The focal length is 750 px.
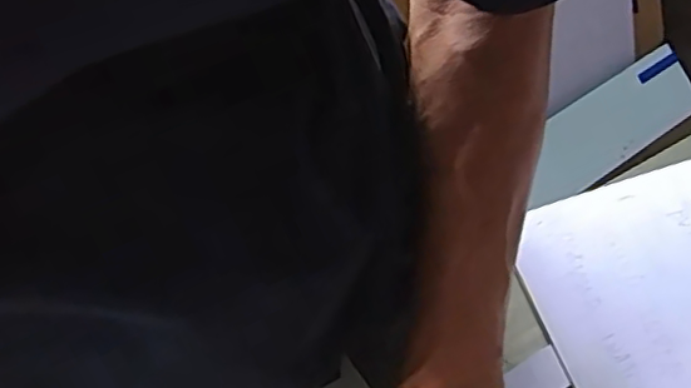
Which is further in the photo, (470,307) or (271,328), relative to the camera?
(470,307)

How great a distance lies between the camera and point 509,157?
1.181ft

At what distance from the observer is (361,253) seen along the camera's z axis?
1.065ft

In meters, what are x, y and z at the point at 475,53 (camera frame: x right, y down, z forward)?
(0.062, -0.067, 0.356)

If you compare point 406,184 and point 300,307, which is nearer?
point 300,307

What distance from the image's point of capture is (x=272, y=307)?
293 mm

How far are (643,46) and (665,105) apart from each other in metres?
0.132

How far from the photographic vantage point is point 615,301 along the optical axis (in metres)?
0.463

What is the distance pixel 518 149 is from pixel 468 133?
0.026 m

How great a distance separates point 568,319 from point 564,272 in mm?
34

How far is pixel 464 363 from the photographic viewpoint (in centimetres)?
35.8

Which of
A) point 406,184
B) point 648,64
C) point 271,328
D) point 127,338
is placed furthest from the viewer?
point 648,64

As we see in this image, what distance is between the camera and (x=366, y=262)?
32.9 centimetres

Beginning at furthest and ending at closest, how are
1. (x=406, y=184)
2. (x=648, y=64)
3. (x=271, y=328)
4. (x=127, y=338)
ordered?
1. (x=648, y=64)
2. (x=406, y=184)
3. (x=271, y=328)
4. (x=127, y=338)

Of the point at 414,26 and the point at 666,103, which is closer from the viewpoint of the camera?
the point at 414,26

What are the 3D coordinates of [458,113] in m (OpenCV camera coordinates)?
(0.055, -0.039, 0.363)

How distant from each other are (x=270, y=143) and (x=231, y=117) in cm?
1.8

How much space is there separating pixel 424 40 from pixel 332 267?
13.2 cm

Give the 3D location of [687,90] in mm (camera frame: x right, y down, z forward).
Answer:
(714, -220, 1496)

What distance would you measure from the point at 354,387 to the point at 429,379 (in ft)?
0.343

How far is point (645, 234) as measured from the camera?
1.595 feet

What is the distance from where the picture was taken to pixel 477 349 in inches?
14.13

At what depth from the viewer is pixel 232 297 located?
0.278 metres
